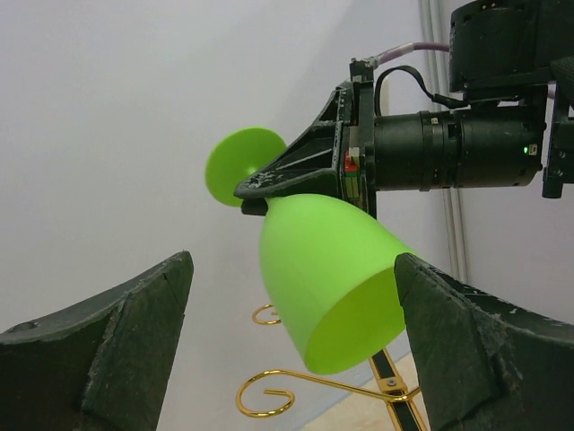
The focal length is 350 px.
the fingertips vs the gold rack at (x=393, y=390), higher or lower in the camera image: higher
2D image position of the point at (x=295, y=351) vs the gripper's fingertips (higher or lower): lower
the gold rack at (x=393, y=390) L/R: right
